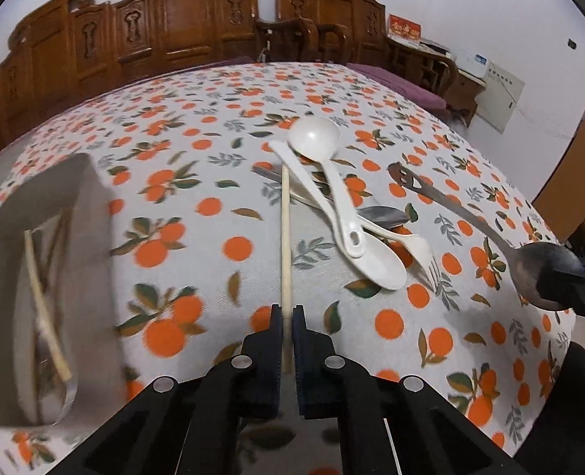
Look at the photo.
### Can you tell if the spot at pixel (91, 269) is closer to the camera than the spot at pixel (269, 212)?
Yes.

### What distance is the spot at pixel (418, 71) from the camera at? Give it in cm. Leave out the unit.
103.4

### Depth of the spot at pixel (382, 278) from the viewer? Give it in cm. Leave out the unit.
15.8

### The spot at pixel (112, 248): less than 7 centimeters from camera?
No.

